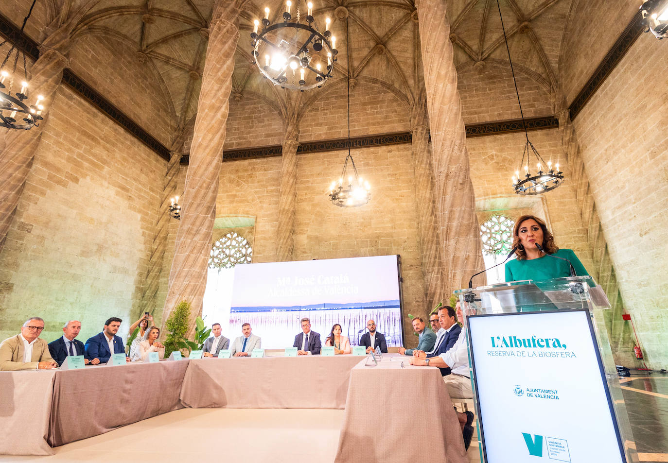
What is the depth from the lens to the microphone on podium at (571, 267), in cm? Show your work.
Opposite edges: (536, 242), (576, 274)
True size across the view ≈ 23.1 cm
Size in the image = √((576 - 536)² + (274 - 242)²) = 51 px
Focal length ≈ 320 px
Depth = focal length · true size / size in the image = 320 · 23.1 / 51 = 144.9 cm
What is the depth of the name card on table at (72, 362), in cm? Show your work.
Opposite edges: (60, 366), (85, 365)
True size across the view ≈ 22.3 cm
Size in the image = √((85 - 60)² + (366 - 365)²) = 25 px
Depth = focal length · true size / size in the image = 320 · 22.3 / 25 = 285.4 cm
